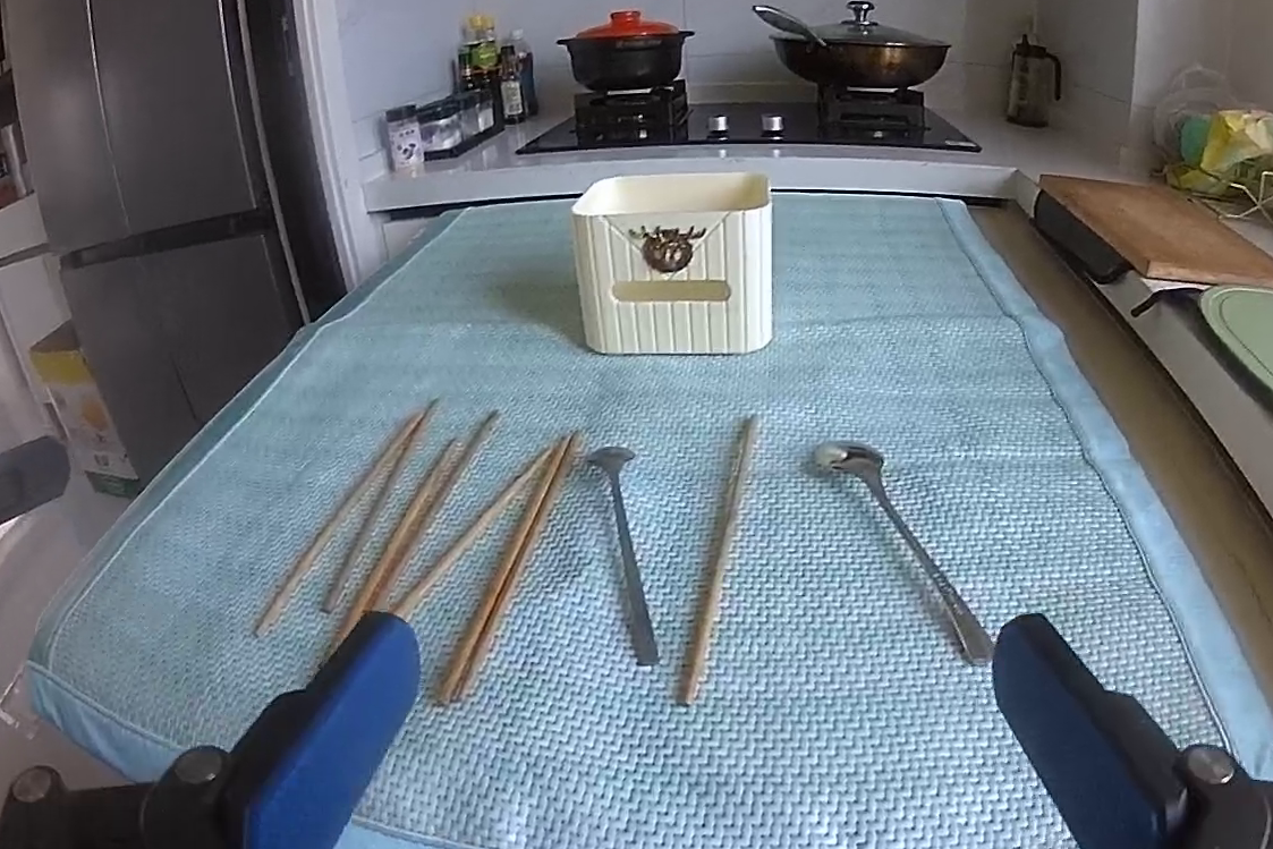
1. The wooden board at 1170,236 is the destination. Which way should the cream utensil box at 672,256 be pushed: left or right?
Right
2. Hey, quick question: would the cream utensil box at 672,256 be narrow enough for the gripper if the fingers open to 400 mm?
Yep
